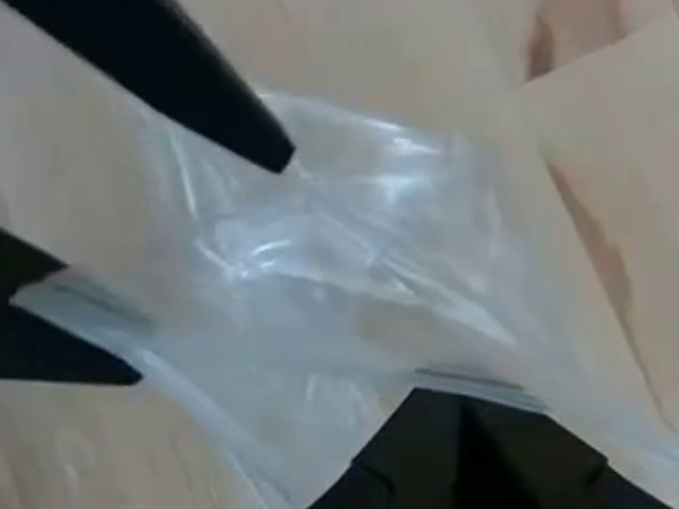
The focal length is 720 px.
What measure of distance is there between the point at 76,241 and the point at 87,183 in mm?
15

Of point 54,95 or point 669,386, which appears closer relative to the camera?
point 669,386

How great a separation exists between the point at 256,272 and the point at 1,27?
0.10 meters

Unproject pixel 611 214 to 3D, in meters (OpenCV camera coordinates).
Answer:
(0.066, -0.010, 0.171)

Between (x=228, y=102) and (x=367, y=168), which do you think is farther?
(x=367, y=168)

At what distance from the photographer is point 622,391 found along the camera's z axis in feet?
0.55

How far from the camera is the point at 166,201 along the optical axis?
188mm

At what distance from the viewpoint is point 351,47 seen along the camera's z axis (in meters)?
0.18

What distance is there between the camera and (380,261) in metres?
0.18

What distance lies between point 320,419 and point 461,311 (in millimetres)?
45

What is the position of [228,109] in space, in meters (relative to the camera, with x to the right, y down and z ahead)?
(-0.011, -0.015, 0.075)

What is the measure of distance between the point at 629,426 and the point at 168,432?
0.12 metres

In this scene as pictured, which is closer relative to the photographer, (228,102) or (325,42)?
(228,102)

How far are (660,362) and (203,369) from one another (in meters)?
0.11

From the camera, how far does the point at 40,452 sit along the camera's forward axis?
188 millimetres

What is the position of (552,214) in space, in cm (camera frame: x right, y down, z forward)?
(5.2, -1.0, 17.3)

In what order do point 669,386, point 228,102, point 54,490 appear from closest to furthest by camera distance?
1. point 228,102
2. point 669,386
3. point 54,490

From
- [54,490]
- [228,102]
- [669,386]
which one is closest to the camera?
[228,102]

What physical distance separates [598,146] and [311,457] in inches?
4.13

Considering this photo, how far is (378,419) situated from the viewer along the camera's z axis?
0.584 feet

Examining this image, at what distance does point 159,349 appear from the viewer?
0.19m

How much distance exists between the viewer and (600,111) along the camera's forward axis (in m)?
0.17

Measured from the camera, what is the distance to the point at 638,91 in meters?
0.17
